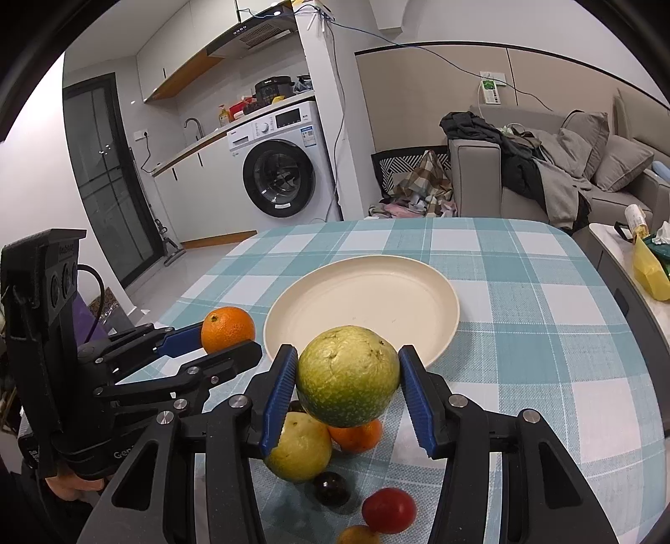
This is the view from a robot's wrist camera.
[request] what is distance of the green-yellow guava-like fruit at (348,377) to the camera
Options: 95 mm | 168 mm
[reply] 95 mm
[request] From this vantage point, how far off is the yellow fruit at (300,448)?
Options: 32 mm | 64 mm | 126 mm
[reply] 126 mm
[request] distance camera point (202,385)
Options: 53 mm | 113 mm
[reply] 113 mm
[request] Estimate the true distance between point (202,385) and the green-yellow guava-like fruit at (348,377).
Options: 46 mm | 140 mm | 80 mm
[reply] 80 mm
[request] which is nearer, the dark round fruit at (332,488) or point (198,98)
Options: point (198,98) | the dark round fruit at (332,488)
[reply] the dark round fruit at (332,488)
